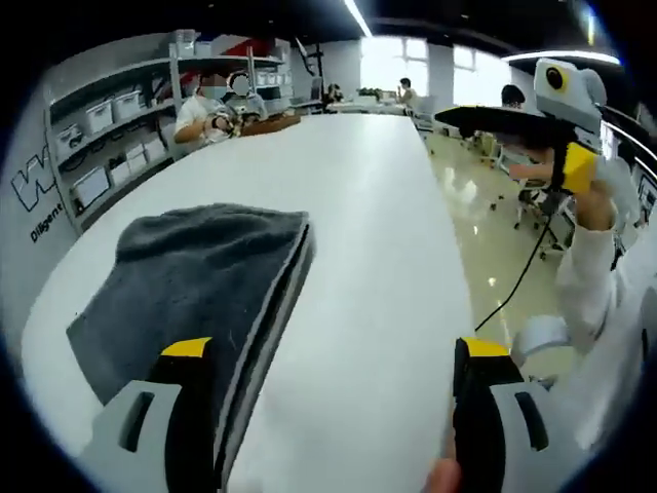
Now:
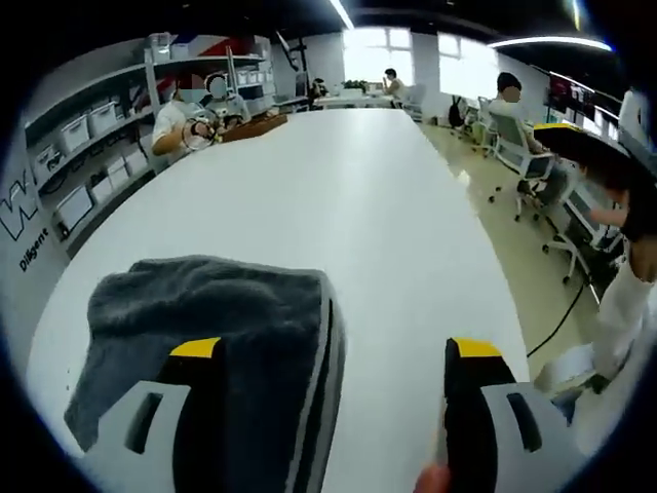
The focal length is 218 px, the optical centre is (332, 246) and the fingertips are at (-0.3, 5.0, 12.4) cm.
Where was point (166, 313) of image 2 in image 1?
[188, 235]
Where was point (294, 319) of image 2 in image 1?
[280, 230]
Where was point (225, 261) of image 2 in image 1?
[239, 205]
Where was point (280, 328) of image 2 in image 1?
[268, 233]
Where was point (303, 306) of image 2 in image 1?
[288, 226]
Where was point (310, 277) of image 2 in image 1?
[297, 214]
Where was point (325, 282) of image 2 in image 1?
[307, 217]
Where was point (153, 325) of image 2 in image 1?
[174, 245]
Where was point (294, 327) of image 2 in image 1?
[278, 233]
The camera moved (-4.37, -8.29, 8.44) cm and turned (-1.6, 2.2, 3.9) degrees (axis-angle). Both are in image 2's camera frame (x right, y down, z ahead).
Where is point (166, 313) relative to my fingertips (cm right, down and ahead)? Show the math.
Match in image 1: (188, 235)
Lens distortion: too large to triangulate
Estimated depth: about 17.2 cm
Right of the camera: about -17.5 cm
Down from the camera: about 7.1 cm
Offset = (right, down, depth) - fingertips = (-17.5, 7.1, 17.2) - (-0.3, 5.0, 12.4) = (-17.2, 2.1, 4.8) cm
Between the fingers? no
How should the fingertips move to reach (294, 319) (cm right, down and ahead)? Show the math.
Match in image 1: (280, 230)
Lens distortion: small
Corrected for the turn = (280, 230) rotated by (1.6, -2.2, -3.9) degrees = (270, 228)
Disparity in y = 228 - 319 = -91 px
Pixels from centre = 228 - 246 = -18 px
Depth = (focal length * move down - pixels from centre * move ahead) / disparity = (218 * (-8.29) - (-18) * 8.44) / (-91) = (-1807.22 - (-151.92)) / (-91) = -1655.3 / (-91) = 18.2 cm
Right of the camera: about -3.4 cm
Down from the camera: about 6.5 cm
Offset = (right, down, depth) - fingertips = (-3.4, 6.5, 18.2) - (-0.3, 5.0, 12.4) = (-3.1, 1.5, 5.8) cm
Between the fingers? no
